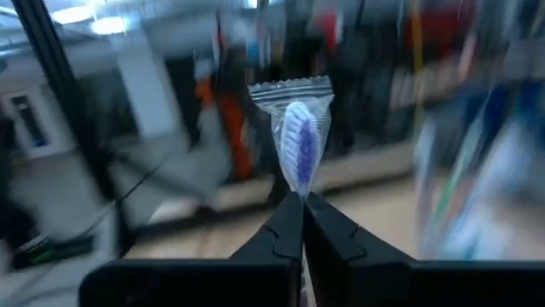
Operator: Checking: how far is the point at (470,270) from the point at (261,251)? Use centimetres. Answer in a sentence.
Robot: They're about 3.9 centimeters apart.
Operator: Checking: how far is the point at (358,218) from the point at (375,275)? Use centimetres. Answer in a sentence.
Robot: They're about 44.3 centimeters apart.
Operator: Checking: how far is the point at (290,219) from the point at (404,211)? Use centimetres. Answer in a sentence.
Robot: They're about 43.1 centimeters apart.
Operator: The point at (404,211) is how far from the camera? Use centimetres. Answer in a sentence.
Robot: The depth is 44.7 centimeters.
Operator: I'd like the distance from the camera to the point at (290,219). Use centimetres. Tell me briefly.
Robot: Somewhere near 7.8 centimeters.
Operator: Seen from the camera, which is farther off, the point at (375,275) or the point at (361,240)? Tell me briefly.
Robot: The point at (361,240), by depth.
